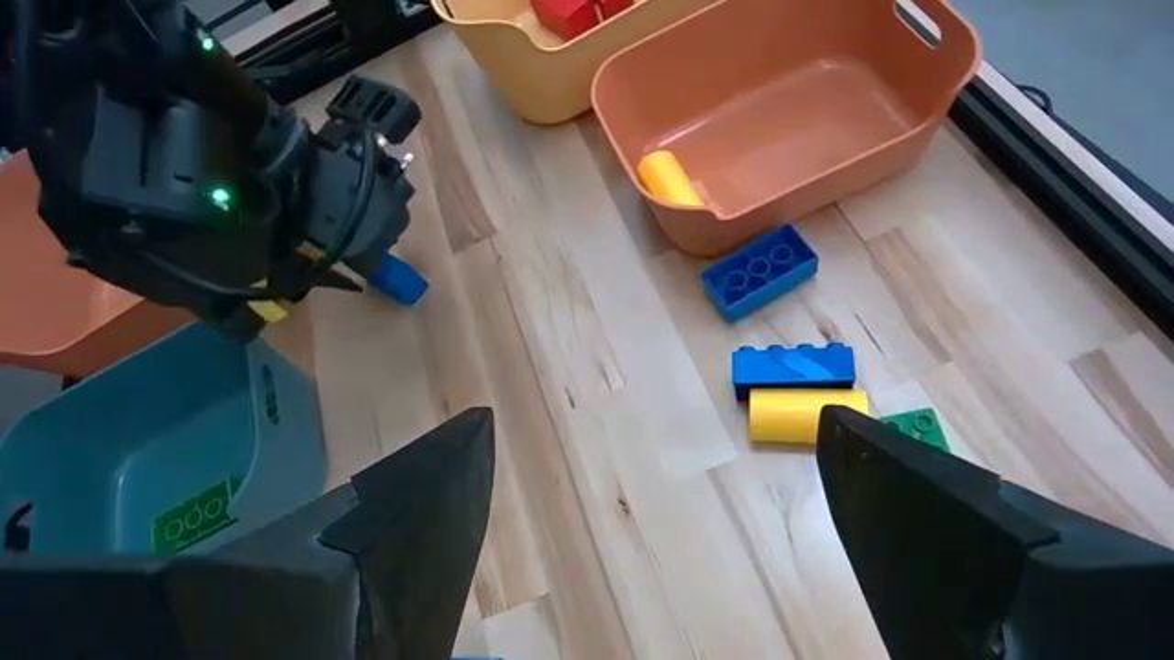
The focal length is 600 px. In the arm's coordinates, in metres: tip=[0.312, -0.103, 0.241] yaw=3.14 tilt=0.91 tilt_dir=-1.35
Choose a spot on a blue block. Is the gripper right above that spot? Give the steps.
Blue block: pixel (397, 277)
Spot straight below the gripper: (739, 587)
Gap right in the picture ≈ -0.218 m
Gap up in the picture ≈ 0.214 m
Picture right, in the arm's axes = (cos(yaw), sin(yaw)) = (cos(3.14), sin(3.14)) = (-1.000, 0.002)
Picture up, in the arm's axes = (-sin(yaw), cos(yaw)) = (-0.002, -1.000)
Move = gap right × picture right + gap up × picture up = -0.218 × (-1.000, 0.002) + 0.214 × (-0.002, -1.000) = (0.218, -0.214) m
Goal = tip + move = (0.312, -0.103) + (0.218, -0.214) = (0.530, -0.317) m
Length of the move = √(0.218² + (-0.214)²) = 0.305 m
Lined up (within 0.02 m)? 0.305 ≥ 0.02, so no
